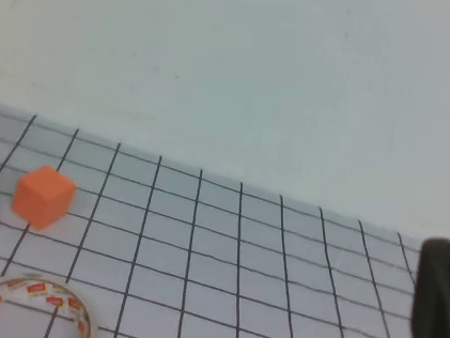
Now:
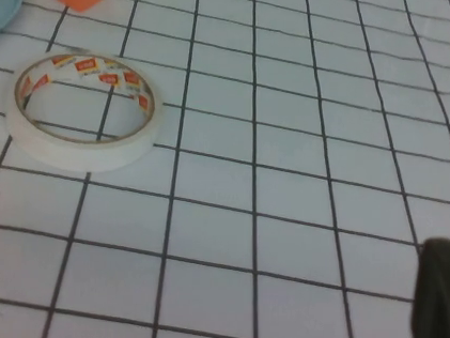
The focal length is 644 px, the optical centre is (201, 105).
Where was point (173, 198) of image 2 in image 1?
out of view
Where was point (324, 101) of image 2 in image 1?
[241, 331]
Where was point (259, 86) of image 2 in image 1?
[186, 313]
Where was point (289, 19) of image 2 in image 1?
[221, 245]
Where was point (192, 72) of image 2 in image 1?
[129, 296]
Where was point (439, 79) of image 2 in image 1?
[345, 314]
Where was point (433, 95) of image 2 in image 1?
[337, 330]
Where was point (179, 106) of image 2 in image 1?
[112, 331]
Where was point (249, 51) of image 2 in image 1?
[182, 276]
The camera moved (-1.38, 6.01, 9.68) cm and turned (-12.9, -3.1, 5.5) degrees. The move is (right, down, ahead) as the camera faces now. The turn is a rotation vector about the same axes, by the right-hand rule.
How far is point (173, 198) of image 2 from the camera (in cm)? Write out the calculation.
Same point in image 1: out of view, so can't triangulate
Depth by eye ≈ 36.2 cm
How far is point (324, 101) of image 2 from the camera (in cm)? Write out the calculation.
Same point in image 1: (241, 331)
Lens distortion: small
Corrected for the turn = (241, 331) rotated by (12.9, 3.1, -5.5) degrees = (287, 172)
Disparity in y = 172 − 101 = 71 px
Pixels from centre = 172 − 105 = 67 px
Depth = (focal length × move down − pixels from centre × move ahead) ÷ disparity = (644 × 6.01 − 67 × 9.68) ÷ 71 = (3870.44 − 648.56) ÷ 71 = 3221.88 ÷ 71 = 45.4 cm
